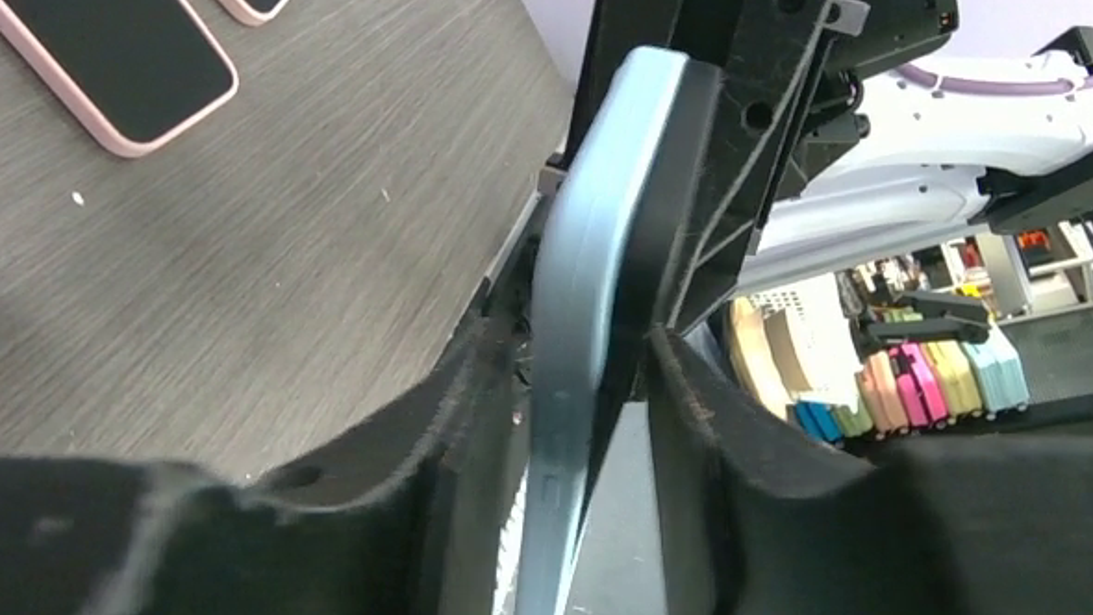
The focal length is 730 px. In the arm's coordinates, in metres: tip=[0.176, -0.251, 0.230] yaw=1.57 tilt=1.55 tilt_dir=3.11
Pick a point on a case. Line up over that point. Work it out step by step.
Case: at (597, 278)
Going straight down, the gripper lands at: (10, 507)
Gap right in the picture: about -0.031 m, after correcting for the viewing angle (in raw pixels, the point is right of the landing spot)
Gap up in the picture: about -0.013 m, after correcting for the viewing angle (in raw pixels, the point is above the landing spot)
Picture right, in the arm's axes = (cos(yaw), sin(yaw)) = (cos(1.57), sin(1.57)) = (0.001, 1.000)
Picture up, in the arm's axes = (-sin(yaw), cos(yaw)) = (-1.000, 0.001)
Move = gap right * picture right + gap up * picture up = -0.031 * (0.001, 1.000) + (-0.013) * (-1.000, 0.001) = (0.013, -0.031) m
Target = tip + move = (0.176, -0.251) + (0.013, -0.031) = (0.189, -0.282) m
Length of the move = sqrt(0.013^2 + (-0.031)^2) = 0.034 m
Lined up before moving (within 0.02 m)? 0.034 >= 0.02, so no
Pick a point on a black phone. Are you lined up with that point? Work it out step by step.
Black phone: at (665, 195)
Going straight down, the gripper lands at: (10, 507)
Gap right in the picture: about -0.026 m, after correcting for the viewing angle (in raw pixels, the point is right of the landing spot)
Gap up in the picture: about 0.003 m
Picture right, in the arm's axes = (cos(yaw), sin(yaw)) = (cos(1.57), sin(1.57)) = (0.001, 1.000)
Picture up, in the arm's axes = (-sin(yaw), cos(yaw)) = (-1.000, 0.001)
Move = gap right * picture right + gap up * picture up = -0.026 * (0.001, 1.000) + 0.003 * (-1.000, 0.001) = (-0.003, -0.026) m
Target = tip + move = (0.176, -0.251) + (-0.003, -0.026) = (0.173, -0.277) m
Length of the move = sqrt((-0.003)^2 + (-0.026)^2) = 0.026 m
Lined up (within 0.02 m)? 0.026 >= 0.02, so no
